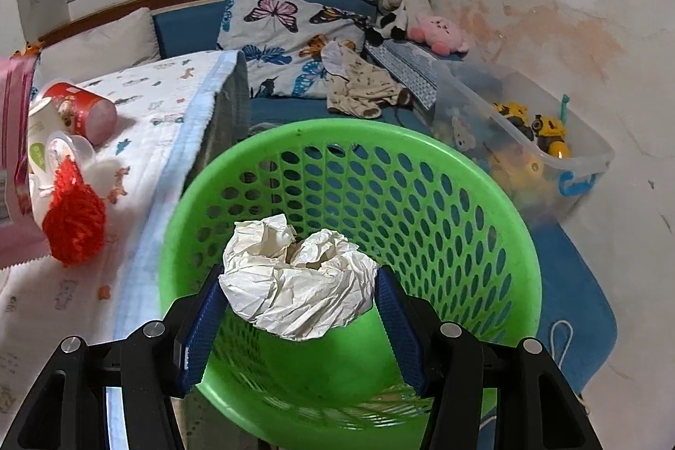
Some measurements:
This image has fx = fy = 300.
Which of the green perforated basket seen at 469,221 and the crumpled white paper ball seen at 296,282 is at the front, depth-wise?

the crumpled white paper ball

